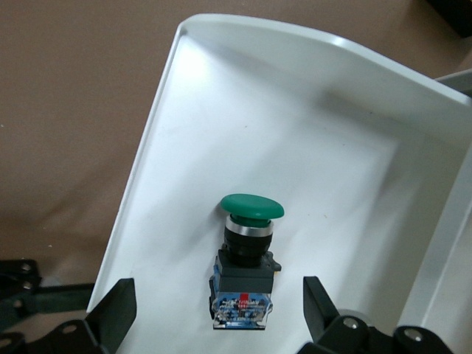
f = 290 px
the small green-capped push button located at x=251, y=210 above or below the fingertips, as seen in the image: above
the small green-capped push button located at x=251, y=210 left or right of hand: right
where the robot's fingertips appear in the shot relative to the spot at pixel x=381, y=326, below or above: above
